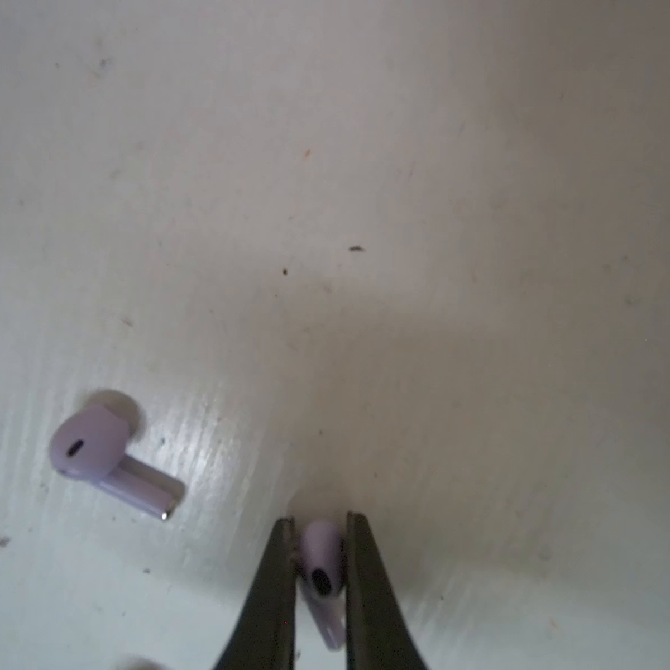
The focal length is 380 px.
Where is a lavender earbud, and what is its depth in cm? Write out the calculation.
Position in the image: (87, 448)
Opposite edges: (104, 491), (131, 432)
Span in pixels = √((131 − 104)² + (491 − 432)²) = 65 px
Actual span ≈ 1.5 cm
Depth = focal length × actual span / span in pixels = 380 × 1.5 / 65 = 8.8 cm
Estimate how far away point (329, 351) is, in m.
0.093
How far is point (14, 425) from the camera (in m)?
0.093
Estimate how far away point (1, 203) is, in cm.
8.6
